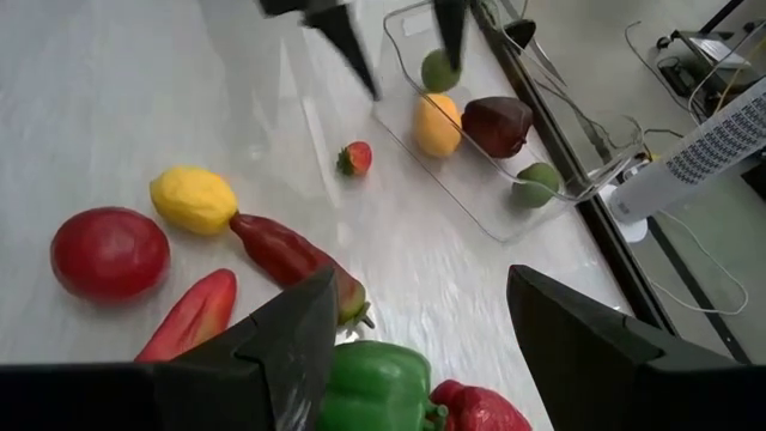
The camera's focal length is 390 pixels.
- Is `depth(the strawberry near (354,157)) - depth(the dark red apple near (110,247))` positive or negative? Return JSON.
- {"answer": "positive"}
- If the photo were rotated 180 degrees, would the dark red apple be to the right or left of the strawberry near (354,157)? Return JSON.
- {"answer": "right"}
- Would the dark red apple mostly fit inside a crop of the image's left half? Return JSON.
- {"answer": "yes"}
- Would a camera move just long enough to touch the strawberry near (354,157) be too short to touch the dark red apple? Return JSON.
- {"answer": "no"}
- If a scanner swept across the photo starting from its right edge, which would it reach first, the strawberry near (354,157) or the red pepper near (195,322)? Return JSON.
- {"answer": "the strawberry"}
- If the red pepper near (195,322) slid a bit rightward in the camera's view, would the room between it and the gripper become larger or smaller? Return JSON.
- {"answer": "smaller"}
